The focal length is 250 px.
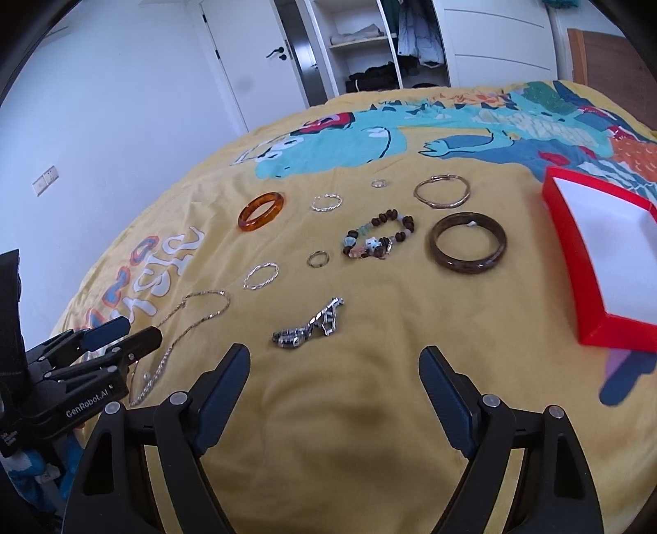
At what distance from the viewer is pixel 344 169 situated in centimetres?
35.3

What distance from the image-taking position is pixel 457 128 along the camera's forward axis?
1.289 ft

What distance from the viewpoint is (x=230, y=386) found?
85mm

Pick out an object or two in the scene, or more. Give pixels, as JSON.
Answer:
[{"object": "white door", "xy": [250, 62]}, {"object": "dark brown bangle", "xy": [468, 245]}, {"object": "beaded bracelet", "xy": [378, 238]}, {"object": "gold bangle", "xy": [442, 192]}, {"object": "open red box", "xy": [596, 329]}, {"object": "crumpled silver chain", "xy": [309, 323]}]

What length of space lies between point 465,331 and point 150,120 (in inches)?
82.55

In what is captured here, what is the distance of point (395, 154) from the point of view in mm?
352

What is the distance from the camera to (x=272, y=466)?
11.9cm

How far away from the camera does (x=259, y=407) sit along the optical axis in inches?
5.90

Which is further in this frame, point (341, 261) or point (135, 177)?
point (135, 177)

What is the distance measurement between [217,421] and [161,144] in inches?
80.01

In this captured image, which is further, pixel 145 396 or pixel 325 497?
pixel 145 396

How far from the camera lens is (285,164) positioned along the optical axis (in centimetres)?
45.2

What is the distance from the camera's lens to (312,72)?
4.707 ft

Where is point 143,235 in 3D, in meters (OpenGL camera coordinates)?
(-0.437, 0.101, -0.453)

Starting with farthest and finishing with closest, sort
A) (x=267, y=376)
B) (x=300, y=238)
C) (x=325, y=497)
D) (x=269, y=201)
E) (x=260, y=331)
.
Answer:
(x=269, y=201), (x=300, y=238), (x=260, y=331), (x=267, y=376), (x=325, y=497)

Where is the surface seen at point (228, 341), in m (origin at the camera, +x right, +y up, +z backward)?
(-0.090, -0.052, -0.197)

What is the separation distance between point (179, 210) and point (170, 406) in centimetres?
52.4

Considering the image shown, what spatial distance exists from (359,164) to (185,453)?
0.391 meters
